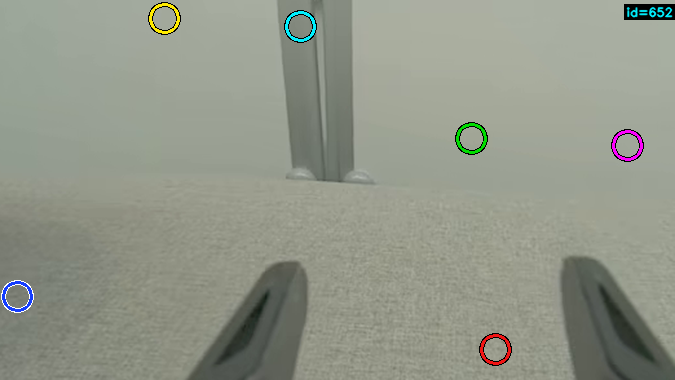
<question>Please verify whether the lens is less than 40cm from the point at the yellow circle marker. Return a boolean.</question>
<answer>false</answer>
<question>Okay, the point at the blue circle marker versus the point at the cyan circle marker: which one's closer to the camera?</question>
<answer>That's the point at the blue circle marker.</answer>
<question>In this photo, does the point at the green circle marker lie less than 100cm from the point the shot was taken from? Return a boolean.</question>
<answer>true</answer>
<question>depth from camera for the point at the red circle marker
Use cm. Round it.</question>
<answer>27cm from the camera.</answer>
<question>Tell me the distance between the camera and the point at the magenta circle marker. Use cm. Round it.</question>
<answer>It's about 67cm away.</answer>
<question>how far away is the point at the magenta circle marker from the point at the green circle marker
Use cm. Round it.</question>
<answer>Around 17cm, point to point.</answer>
